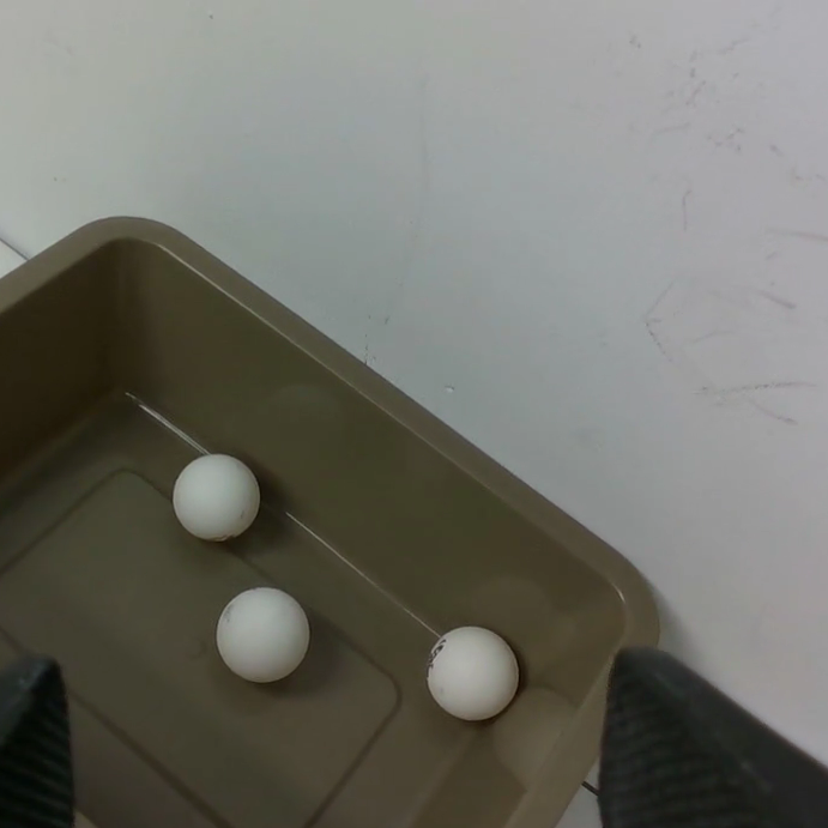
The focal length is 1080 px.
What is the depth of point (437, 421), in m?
0.47
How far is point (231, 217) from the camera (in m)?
0.48
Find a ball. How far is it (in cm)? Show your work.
Position in the image: (261, 627)
Edge pixels: (263, 587), (263, 682)
Size in the image = 682 - 587 = 95 px
Real size ≈ 4.0 cm
Depth = focal length * real size / size in the image = 1080 * 4.0 / 95 = 45.5 cm
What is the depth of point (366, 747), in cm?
47.6
